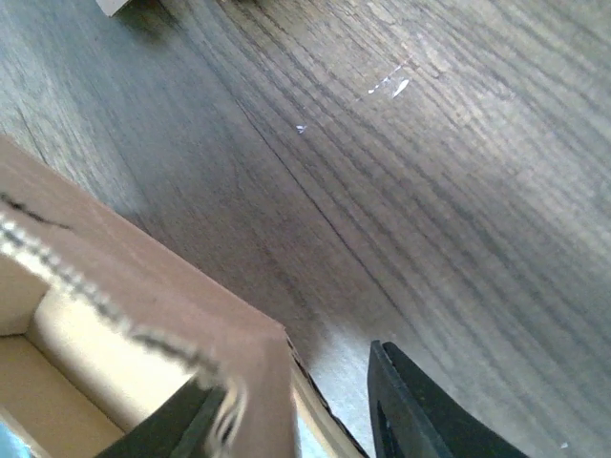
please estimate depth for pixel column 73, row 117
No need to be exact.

0.27 metres

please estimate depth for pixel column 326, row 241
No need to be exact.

0.22 metres

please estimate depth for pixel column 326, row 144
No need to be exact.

0.22 metres

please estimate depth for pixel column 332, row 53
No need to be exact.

0.23 metres

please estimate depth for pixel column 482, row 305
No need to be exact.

0.19 metres

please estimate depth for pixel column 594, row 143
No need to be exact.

0.19 metres

